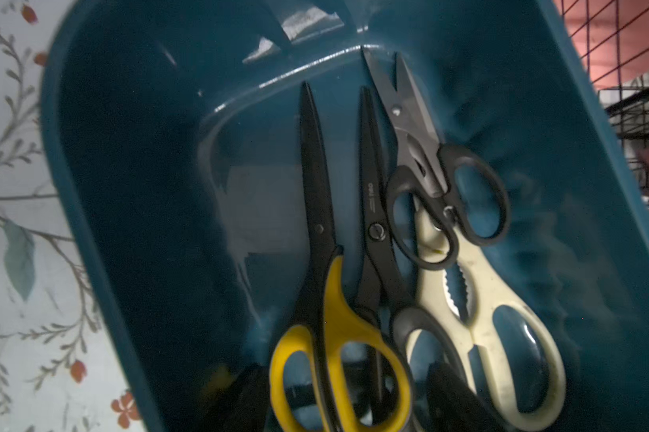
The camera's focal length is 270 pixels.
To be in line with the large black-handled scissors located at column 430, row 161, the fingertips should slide 4 cm right.
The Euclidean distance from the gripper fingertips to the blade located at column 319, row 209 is 7 cm.
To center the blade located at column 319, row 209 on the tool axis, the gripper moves 1 cm left and 3 cm up.
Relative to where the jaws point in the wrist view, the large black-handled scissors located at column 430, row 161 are 5 cm up.
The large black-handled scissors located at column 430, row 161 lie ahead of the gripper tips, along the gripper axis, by 7 cm.
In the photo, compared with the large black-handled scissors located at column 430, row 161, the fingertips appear lower.
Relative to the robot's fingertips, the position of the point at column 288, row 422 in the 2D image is lower.
